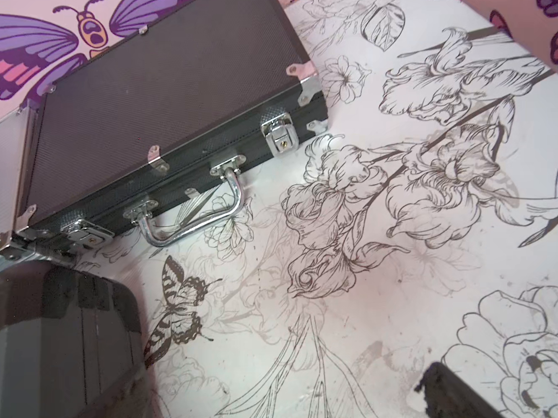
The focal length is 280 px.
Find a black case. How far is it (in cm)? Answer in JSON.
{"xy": [184, 90], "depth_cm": 26.1}
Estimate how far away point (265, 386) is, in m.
0.199
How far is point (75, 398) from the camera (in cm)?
16.6
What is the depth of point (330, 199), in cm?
24.1
